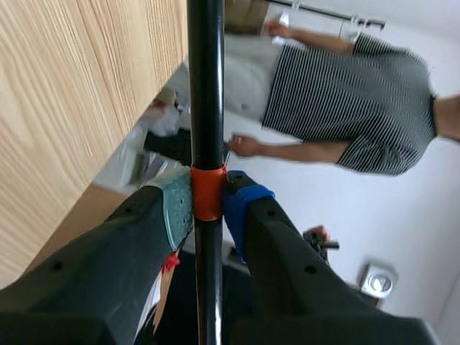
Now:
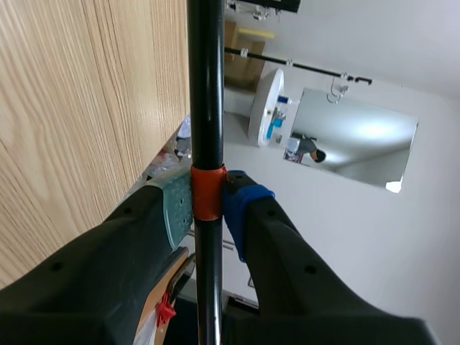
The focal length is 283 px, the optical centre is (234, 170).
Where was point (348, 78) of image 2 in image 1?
[359, 22]
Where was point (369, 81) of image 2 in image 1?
[382, 25]
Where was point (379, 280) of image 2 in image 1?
[377, 231]
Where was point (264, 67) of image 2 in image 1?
[268, 10]
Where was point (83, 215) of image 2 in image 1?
[74, 164]
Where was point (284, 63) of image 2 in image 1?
[290, 5]
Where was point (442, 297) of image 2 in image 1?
[435, 247]
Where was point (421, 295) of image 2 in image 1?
[415, 245]
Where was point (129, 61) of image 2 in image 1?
out of view
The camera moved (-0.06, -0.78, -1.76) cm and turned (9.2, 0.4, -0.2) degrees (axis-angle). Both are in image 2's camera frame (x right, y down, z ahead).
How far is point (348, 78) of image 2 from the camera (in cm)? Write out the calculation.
Same point in image 1: (359, 22)
Lens distortion: small
Without the rotation = (359, 22) rotated by (-9.2, -0.4, 0.2) degrees = (349, 77)
Disparity in x = 349 - 348 = 1 px, too small to triangulate
Estimated depth ~ 144.7 cm
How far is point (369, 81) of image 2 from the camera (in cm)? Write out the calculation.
Same point in image 1: (382, 25)
Lens distortion: small
Without the rotation = (382, 25) rotated by (-9.2, -0.4, 0.2) degrees = (370, 79)
Disparity in y = 79 - 81 = -2 px, too small to triangulate
Estimated depth ~ 142.6 cm
